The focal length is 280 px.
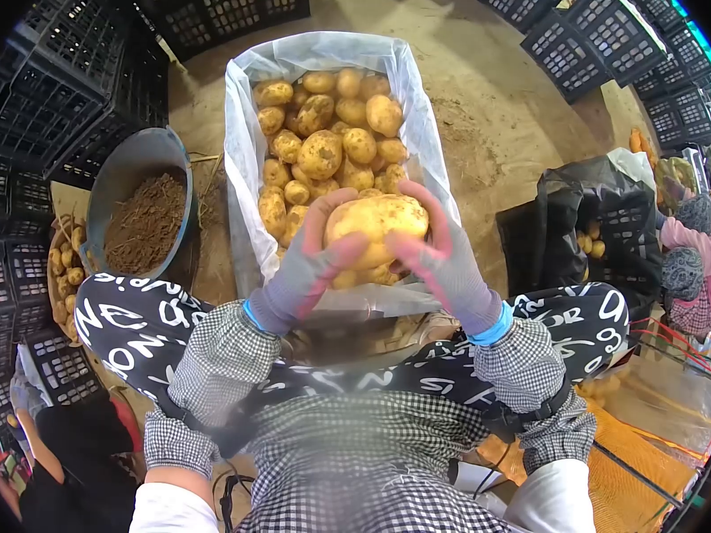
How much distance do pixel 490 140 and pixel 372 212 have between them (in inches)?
25.95

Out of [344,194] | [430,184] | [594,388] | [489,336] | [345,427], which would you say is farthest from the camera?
[594,388]

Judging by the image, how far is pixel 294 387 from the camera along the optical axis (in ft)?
1.184

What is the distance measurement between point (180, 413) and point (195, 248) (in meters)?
0.530

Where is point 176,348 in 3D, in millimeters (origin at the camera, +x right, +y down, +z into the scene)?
(-224, 101, 278)

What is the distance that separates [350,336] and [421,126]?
50.5 cm

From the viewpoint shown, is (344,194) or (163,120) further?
(163,120)

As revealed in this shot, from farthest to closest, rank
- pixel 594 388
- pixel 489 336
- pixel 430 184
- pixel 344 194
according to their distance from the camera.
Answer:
pixel 594 388 → pixel 430 184 → pixel 344 194 → pixel 489 336

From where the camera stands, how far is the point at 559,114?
2.454 ft

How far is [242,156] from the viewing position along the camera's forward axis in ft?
1.281

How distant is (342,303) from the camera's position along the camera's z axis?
40.9 centimetres

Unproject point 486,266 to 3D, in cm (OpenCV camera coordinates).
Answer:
(36.3, 0.0, 69.7)

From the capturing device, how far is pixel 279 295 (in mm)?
257

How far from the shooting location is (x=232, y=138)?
1.238 ft

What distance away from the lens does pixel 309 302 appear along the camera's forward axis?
264mm

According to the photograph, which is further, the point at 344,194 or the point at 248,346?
the point at 344,194

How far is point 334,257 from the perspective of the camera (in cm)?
24.7

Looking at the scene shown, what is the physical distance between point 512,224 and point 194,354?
722mm

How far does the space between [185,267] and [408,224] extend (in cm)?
68.6

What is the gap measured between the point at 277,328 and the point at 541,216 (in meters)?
0.515

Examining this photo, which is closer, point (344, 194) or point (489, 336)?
point (489, 336)

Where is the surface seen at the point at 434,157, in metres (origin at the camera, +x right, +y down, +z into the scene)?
(0.125, -0.173, 0.400)

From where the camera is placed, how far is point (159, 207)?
1.929 ft
